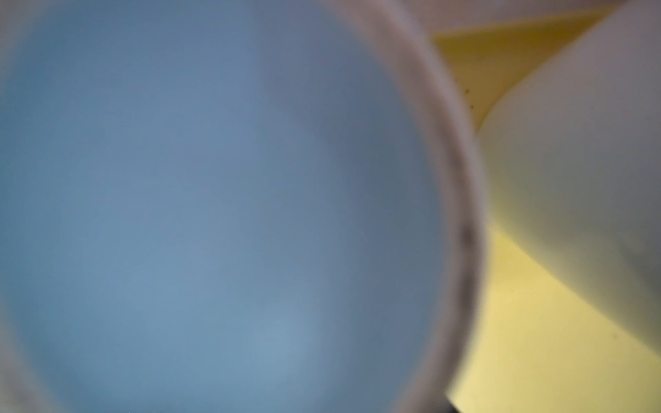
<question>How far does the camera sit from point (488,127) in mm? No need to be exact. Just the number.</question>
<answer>97</answer>
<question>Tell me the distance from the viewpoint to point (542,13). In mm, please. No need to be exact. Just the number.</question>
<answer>101</answer>
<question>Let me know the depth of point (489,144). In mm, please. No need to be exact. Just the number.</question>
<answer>93</answer>
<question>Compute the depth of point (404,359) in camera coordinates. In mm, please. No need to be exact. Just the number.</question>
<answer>68</answer>
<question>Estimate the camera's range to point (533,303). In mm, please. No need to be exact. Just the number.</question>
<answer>114</answer>
